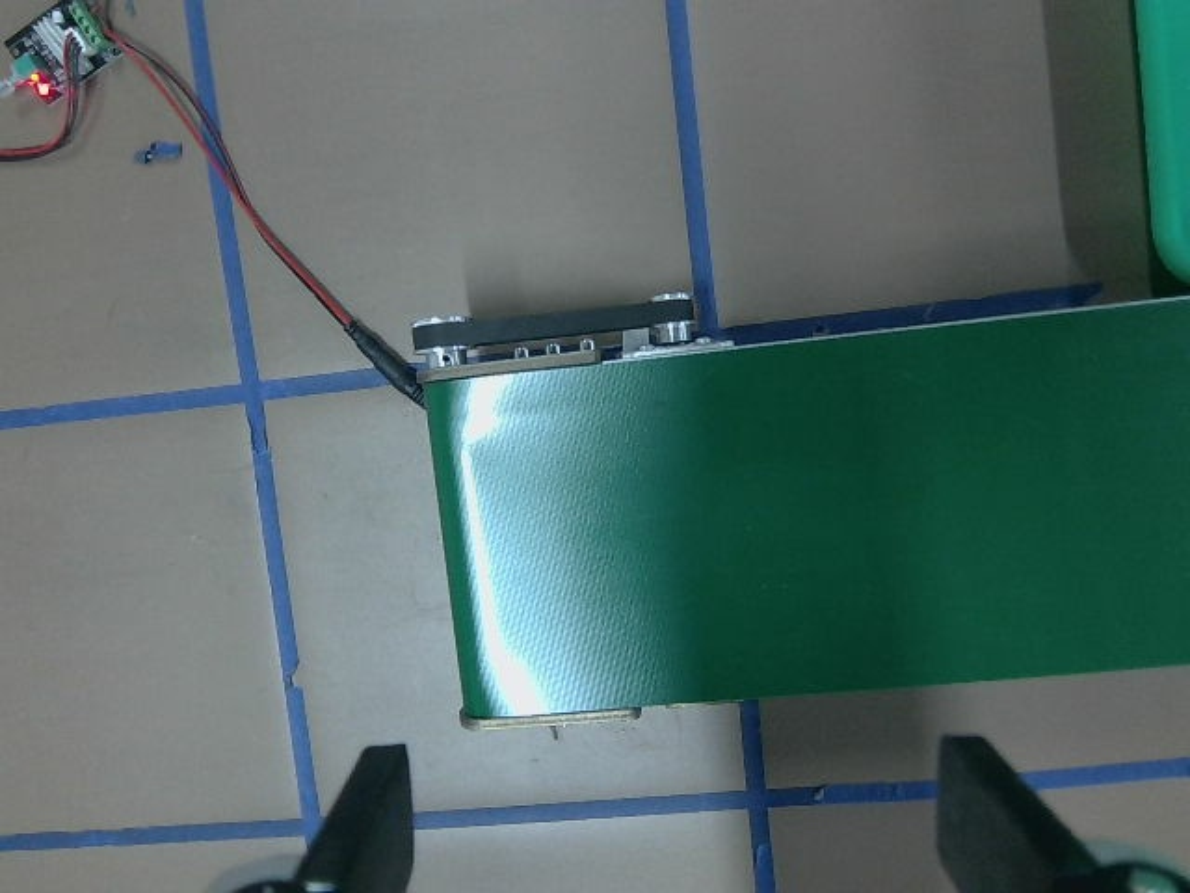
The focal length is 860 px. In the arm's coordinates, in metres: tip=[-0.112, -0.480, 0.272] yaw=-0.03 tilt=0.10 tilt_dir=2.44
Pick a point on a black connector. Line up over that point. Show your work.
Black connector: at (395, 367)
Spot straight below the gripper: (671, 558)
Offset right in the picture ≈ -0.138 m
Offset up in the picture ≈ 0.088 m
Picture right, in the arm's axes = (cos(yaw), sin(yaw)) = (cos(-0.03), sin(-0.03)) = (1.000, -0.030)
Picture up, in the arm's axes = (-sin(yaw), cos(yaw)) = (0.030, 1.000)
Move = offset right × picture right + offset up × picture up = -0.138 × (1.000, -0.030) + 0.088 × (0.030, 1.000) = (-0.135, 0.092) m
Target = tip + move = (-0.112, -0.480) + (-0.135, 0.092) = (-0.247, -0.388) m
Distance to move = √((-0.135)² + 0.092²) = 0.163 m
Lined up to begin with (within 0.02 m)? 0.163 ≥ 0.02, so no
